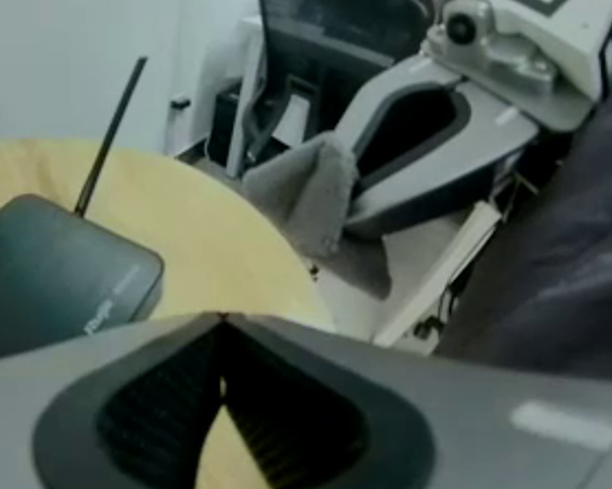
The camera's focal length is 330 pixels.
Figure out the depth difference between the surface at x=252, y=139 and the closer surface at x=315, y=80
Answer:
21.2 cm.
i need the depth for the surface at x=146, y=20
Answer:
52.4 cm.
Quick one: depth of the surface at x=75, y=23?
Answer:
37.7 cm.
Now find how far the surface at x=75, y=23 is from the surface at x=315, y=80.
Answer:
61.8 cm.
please estimate depth for the surface at x=201, y=93
Answer:
125.9 cm.
Looking at this photo, what's the depth of the surface at x=375, y=232?
Answer:
16.1 cm.
Estimate the true distance between the surface at x=320, y=221 and the surface at x=146, y=20.
Answer:
66.6 cm.
How far away does the surface at x=320, y=221 sit from the point where this was shot?
Answer:
14.9 cm.
